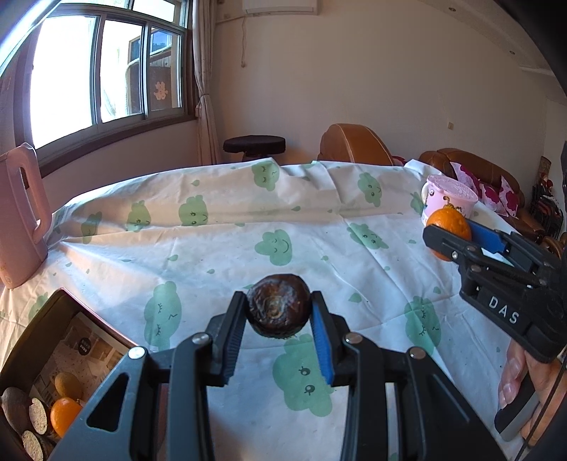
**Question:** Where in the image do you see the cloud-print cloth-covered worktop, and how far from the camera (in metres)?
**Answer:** (220,255), 0.244 m

